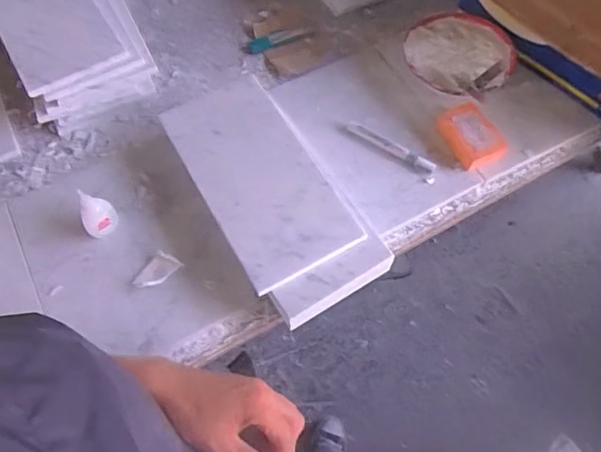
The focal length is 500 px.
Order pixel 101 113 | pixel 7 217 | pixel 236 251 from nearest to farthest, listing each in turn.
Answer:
pixel 236 251
pixel 7 217
pixel 101 113

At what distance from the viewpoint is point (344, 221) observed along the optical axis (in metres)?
0.629

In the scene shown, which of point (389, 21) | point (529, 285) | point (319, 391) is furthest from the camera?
point (529, 285)

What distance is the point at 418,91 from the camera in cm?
77.4

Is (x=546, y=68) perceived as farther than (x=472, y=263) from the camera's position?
No

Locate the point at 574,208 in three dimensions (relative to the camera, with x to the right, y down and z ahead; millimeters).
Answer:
(885, -57, 1621)

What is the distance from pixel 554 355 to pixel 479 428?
321 mm

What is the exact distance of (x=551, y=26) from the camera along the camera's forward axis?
73.2 cm

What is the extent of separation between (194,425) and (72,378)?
0.144 m

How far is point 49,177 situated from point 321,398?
0.910 metres

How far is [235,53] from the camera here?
0.864 meters

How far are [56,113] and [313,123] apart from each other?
39.0 centimetres

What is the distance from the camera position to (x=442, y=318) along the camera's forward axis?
1.458m

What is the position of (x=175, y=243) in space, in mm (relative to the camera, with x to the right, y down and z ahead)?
(-171, 24, 687)

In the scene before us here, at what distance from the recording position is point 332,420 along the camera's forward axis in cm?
130.8

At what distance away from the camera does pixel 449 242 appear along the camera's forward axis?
1.580m

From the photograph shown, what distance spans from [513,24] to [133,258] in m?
0.671

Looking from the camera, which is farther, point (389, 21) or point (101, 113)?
point (389, 21)

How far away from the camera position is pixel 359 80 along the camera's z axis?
2.692 ft

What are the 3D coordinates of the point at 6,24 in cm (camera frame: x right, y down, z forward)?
(-46.7, -32.1, 79.8)

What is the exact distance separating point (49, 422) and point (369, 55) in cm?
75.2

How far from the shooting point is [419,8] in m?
0.903
